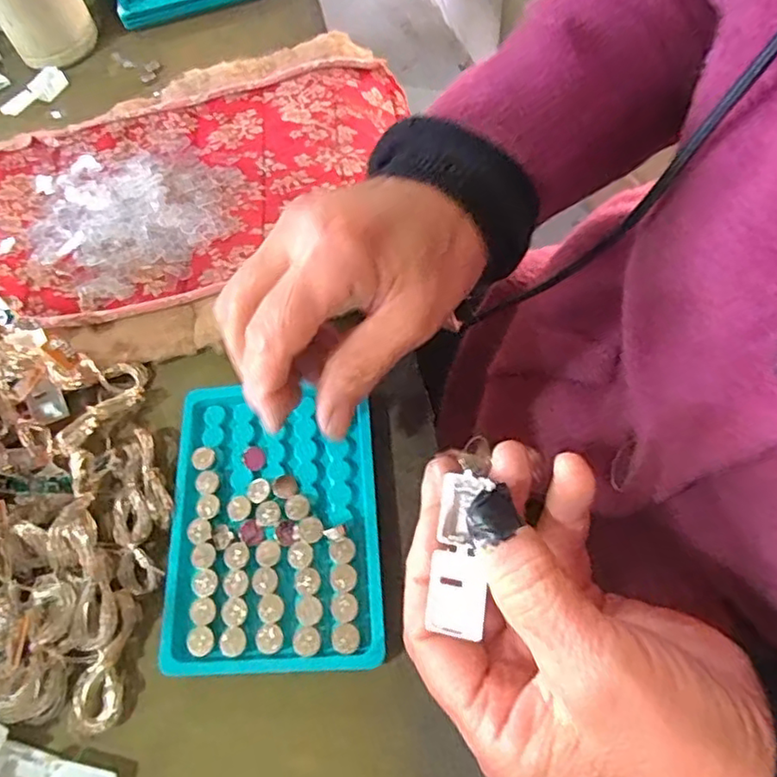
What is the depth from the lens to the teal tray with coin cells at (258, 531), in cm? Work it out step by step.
Opposite edges: (238, 385), (238, 675)
Actual span across the line of sight: about 13.4 cm
Span in pixels = 675 - 385 = 290 px
Focal length: about 610 px
Depth = focal length * actual span / span in pixels = 610 * 13.4 / 290 = 28.2 cm
